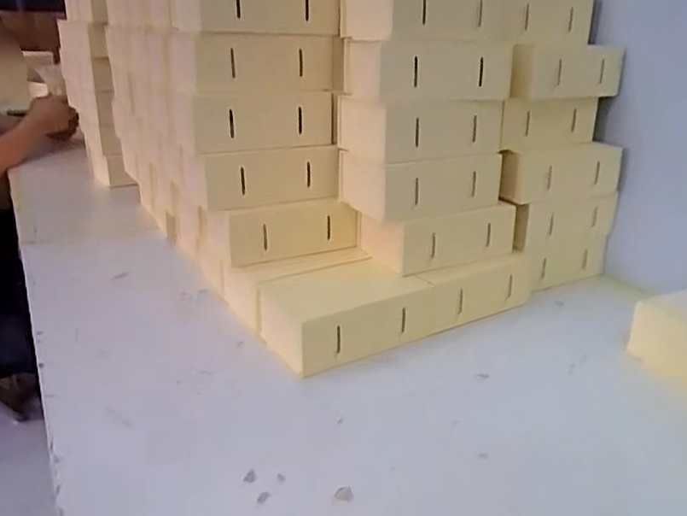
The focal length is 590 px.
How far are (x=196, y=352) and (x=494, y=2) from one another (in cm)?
51.1

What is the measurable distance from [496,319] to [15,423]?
1.47 meters

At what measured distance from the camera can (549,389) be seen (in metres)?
0.56

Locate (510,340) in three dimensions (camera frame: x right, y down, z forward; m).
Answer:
(0.183, 0.090, 0.636)

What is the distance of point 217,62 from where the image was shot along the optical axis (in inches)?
25.65

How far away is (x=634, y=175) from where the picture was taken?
2.535 feet

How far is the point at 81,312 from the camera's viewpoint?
2.241 feet

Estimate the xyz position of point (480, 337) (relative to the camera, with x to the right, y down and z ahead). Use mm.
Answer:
(150, 87, 641)

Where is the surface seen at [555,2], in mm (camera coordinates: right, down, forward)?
(261, -315, 715)

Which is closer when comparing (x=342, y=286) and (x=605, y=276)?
(x=342, y=286)

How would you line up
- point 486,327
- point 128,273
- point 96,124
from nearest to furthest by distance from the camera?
point 486,327, point 128,273, point 96,124

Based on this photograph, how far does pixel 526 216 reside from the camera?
2.354 ft

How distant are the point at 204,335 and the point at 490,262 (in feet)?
1.09

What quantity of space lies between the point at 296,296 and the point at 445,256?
0.605 feet

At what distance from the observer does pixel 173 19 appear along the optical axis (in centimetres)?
72.5

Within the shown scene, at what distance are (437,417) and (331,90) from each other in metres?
0.39

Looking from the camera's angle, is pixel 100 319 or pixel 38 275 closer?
pixel 100 319

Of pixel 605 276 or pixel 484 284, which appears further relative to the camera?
pixel 605 276

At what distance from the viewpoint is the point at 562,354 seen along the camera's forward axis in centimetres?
61.5

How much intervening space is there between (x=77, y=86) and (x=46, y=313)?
71.4cm

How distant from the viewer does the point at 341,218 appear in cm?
70.5

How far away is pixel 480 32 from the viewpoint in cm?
65.8

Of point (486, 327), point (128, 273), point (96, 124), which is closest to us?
point (486, 327)
